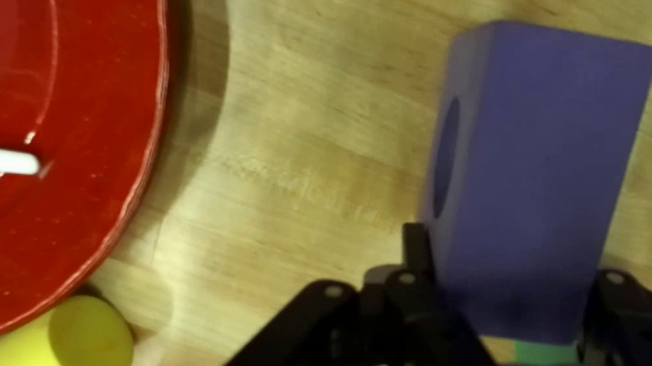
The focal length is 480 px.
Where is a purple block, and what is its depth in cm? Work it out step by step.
Position in the image: (552, 162)
Edge pixels: (499, 337), (557, 29)
Size in pixels = √((557 - 499)² + (337 - 29)²) = 313 px
Real size ≈ 7.5 cm
Depth = focal length · real size / size in pixels = 480 · 7.5 / 313 = 11.5 cm
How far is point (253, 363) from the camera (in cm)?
9.3
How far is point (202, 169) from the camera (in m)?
0.187
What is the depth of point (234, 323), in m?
0.205
